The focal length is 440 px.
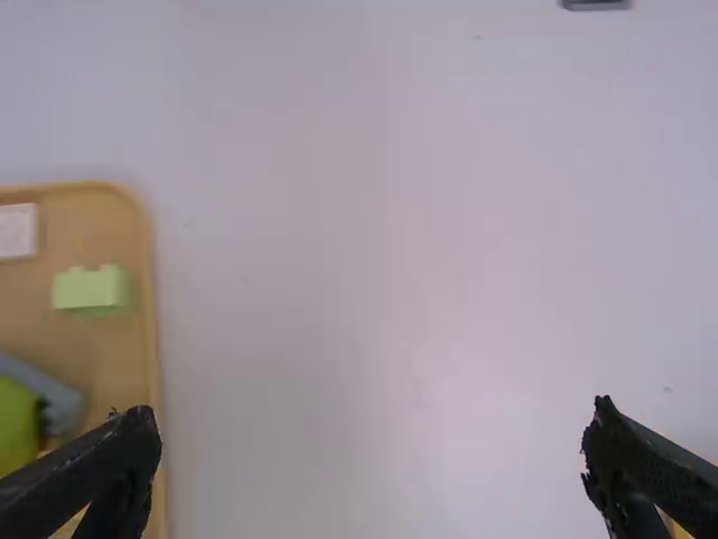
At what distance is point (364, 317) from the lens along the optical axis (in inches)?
11.11

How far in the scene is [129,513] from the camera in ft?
0.273

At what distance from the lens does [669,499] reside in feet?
0.228

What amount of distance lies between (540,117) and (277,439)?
296 millimetres

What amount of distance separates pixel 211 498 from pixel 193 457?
0.081 feet

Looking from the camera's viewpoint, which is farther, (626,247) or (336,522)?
(626,247)

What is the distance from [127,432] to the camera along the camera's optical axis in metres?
0.082

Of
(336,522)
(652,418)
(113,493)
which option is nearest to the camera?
(113,493)

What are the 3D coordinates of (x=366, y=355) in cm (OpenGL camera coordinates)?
(-0.2, -5.1, -27.7)

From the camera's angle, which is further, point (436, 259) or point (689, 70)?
point (689, 70)

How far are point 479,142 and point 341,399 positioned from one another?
0.680ft

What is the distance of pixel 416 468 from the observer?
264mm

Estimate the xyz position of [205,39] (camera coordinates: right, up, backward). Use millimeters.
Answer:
(-119, 171, -318)

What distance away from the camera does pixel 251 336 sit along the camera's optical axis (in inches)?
10.69

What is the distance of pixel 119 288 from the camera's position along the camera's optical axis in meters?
0.244

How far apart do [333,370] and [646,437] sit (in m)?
0.210

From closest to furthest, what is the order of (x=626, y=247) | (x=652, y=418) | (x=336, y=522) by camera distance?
(x=336, y=522)
(x=652, y=418)
(x=626, y=247)

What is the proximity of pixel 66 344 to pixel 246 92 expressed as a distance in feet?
0.659

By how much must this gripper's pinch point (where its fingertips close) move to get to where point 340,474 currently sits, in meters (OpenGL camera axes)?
(-0.017, -0.084, -0.163)

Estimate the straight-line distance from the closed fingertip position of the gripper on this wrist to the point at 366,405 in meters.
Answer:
0.181

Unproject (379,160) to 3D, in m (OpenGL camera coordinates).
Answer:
(0.008, 0.080, -0.310)

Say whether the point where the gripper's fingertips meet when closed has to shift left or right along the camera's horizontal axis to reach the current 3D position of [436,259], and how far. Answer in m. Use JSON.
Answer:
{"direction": "right", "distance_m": 0.046}

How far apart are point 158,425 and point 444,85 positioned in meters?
0.303

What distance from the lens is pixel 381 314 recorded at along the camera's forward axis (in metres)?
0.284

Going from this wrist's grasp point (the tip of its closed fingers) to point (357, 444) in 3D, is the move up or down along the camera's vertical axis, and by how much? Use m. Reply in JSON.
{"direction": "down", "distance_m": 0.068}

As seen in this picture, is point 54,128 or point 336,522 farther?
point 54,128

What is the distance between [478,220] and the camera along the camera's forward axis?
0.307 m
